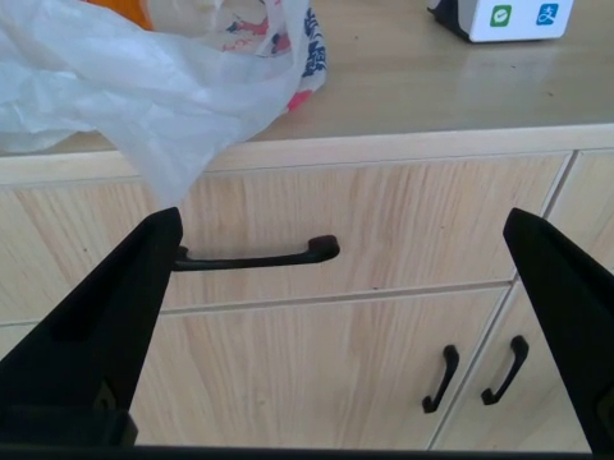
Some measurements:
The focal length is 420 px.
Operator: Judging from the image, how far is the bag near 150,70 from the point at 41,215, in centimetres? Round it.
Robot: 13 centimetres
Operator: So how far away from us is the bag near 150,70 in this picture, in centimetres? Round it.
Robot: 18 centimetres
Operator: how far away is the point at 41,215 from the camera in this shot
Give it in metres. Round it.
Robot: 0.25 metres
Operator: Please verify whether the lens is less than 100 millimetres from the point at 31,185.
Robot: No
